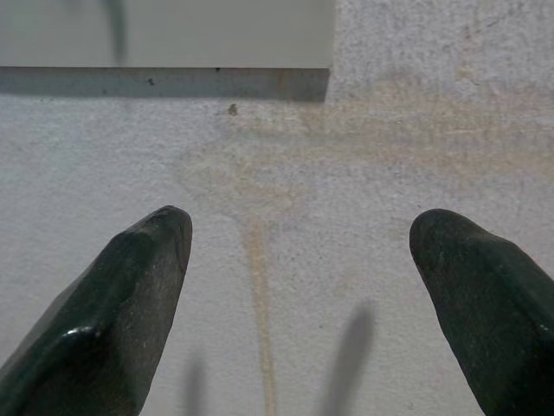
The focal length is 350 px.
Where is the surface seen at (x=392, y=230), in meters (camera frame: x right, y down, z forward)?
(0.045, 0.011, 0.135)

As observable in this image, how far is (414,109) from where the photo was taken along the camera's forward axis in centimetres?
11.3

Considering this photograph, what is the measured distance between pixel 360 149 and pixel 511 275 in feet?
0.224

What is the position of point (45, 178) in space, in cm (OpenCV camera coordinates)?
(-10.8, -1.2, 16.4)

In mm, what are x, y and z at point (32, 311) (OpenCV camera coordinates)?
(-154, 68, 222)

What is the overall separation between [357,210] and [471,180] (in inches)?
1.57

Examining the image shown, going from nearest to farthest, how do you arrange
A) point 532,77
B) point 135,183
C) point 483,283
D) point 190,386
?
point 483,283
point 532,77
point 135,183
point 190,386

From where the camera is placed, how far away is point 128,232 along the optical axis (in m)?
0.078

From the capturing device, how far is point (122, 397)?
62mm

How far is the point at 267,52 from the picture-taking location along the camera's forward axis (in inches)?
4.41

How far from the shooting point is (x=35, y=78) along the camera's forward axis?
139mm

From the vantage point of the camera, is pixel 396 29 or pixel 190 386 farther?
pixel 190 386

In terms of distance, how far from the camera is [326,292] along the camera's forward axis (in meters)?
0.156

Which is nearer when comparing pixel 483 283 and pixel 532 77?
pixel 483 283

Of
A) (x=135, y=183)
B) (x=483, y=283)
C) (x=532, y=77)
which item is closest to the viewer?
(x=483, y=283)

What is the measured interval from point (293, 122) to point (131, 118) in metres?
0.064

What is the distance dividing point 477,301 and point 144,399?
7.0 centimetres

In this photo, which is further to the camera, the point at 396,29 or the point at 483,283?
the point at 396,29

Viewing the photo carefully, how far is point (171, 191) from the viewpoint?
0.150m

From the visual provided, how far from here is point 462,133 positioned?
114 mm

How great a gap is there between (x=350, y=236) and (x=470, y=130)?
2.21 inches

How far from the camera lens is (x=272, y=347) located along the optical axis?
18.2 centimetres

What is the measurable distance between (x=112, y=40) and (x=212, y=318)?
0.438 feet
